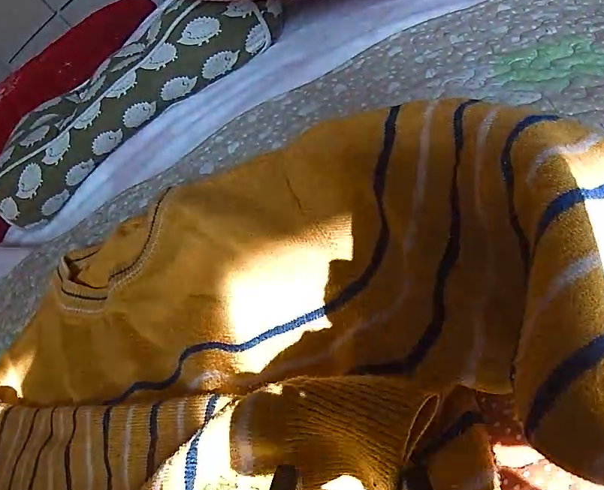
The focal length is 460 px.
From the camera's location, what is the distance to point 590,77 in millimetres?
213

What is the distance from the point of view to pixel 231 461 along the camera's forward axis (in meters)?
0.14

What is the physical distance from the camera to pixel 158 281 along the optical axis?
27.0cm

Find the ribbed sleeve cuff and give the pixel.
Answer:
(333, 427)

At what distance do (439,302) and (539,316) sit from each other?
7.1 centimetres

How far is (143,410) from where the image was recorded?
22.7 cm

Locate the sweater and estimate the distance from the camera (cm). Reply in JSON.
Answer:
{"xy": [431, 262], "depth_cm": 18.6}

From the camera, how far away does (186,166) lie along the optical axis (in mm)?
385

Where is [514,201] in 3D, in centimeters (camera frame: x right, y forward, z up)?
(7.5, 15.3, 1.9)

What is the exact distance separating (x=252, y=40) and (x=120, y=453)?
41.8 cm

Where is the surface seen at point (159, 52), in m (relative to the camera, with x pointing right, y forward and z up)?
(-0.155, 0.460, 0.217)

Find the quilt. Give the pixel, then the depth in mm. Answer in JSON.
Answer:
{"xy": [581, 52], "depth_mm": 231}

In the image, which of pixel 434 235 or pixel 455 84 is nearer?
pixel 434 235

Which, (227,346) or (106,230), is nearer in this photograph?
(227,346)

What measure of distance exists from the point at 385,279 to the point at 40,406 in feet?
0.91

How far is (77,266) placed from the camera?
13.62 inches

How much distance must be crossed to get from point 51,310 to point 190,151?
178 mm

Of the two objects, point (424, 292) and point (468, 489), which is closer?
point (468, 489)

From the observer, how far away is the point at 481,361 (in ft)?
0.51

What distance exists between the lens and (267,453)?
13.3 centimetres
